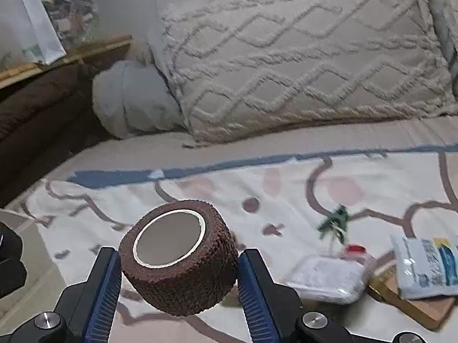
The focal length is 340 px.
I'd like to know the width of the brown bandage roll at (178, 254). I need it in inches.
1.6 in
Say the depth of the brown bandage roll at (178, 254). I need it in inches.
4.5 in
